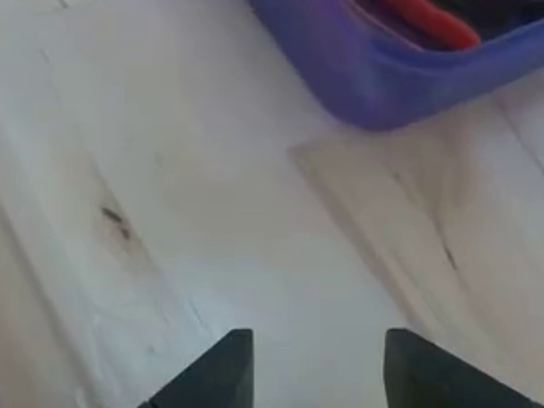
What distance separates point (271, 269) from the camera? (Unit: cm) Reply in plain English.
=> Point (271, 269) lies at roughly 15.2 cm from the camera.
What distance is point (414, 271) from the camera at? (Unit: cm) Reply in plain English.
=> Point (414, 271) has a depth from the camera of 16.2 cm.
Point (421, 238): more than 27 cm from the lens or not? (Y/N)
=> N
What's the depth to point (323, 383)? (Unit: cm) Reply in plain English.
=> From the viewpoint of this photo, point (323, 383) is 14.1 cm away.
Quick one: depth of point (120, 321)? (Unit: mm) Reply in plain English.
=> From the viewpoint of this photo, point (120, 321) is 137 mm away.
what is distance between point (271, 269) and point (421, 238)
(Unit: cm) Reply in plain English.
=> Point (421, 238) lies at a distance from point (271, 269) of about 4.6 cm.
